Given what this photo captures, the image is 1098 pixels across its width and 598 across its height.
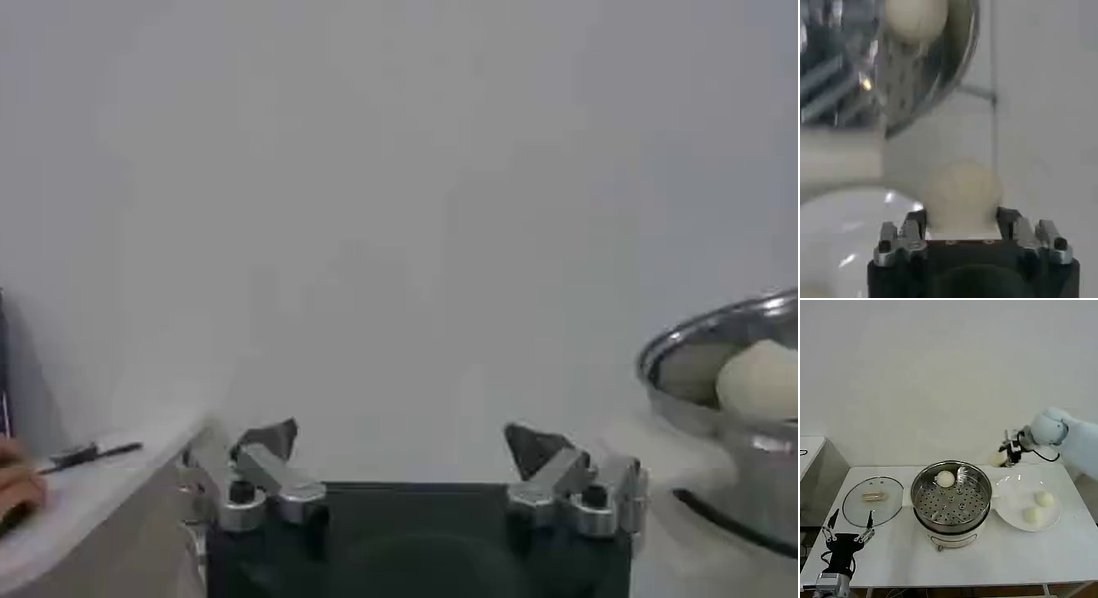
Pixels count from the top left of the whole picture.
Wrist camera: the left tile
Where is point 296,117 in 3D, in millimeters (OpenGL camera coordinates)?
(-132, 233, -684)

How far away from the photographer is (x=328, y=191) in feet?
2.271

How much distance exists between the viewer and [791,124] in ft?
2.061

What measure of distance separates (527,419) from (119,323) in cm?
57.4

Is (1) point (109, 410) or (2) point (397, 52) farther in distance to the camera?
(1) point (109, 410)

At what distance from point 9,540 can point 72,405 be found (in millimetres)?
343

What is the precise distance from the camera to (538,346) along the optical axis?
70.0 cm

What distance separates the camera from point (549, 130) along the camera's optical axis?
2.176 feet

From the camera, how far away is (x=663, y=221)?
666mm

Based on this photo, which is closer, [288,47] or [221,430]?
[288,47]

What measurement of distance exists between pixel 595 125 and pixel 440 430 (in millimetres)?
434

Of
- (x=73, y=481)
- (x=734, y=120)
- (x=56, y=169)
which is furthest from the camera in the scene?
(x=56, y=169)

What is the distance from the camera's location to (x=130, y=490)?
20.55 inches

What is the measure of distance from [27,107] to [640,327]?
2.837ft

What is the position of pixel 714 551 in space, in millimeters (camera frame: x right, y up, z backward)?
(182, -146, -316)

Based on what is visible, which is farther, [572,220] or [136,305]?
[136,305]

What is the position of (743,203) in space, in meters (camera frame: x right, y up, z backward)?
(0.409, 0.113, -0.651)

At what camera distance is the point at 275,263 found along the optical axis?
0.708 meters

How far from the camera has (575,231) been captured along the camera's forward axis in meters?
0.677

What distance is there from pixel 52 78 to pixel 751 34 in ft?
2.846

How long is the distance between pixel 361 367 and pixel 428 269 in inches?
6.28

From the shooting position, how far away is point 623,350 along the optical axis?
69.3 centimetres

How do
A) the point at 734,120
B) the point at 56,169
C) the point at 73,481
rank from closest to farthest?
the point at 73,481
the point at 734,120
the point at 56,169
